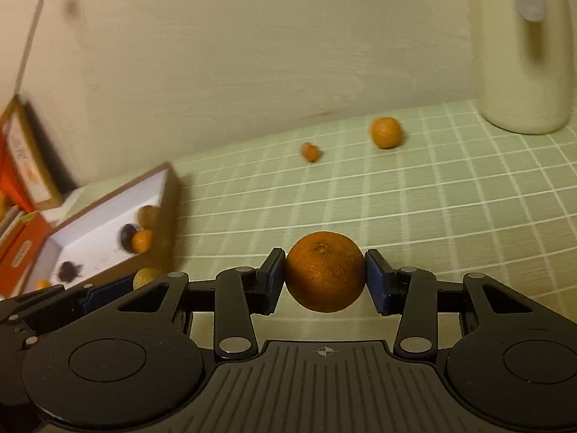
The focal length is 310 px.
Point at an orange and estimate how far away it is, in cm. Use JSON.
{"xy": [324, 264], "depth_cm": 12.1}
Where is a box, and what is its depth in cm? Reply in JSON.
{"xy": [86, 240], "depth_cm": 41.4}
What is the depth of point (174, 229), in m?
0.35
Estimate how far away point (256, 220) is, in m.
0.33
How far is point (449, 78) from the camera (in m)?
0.42
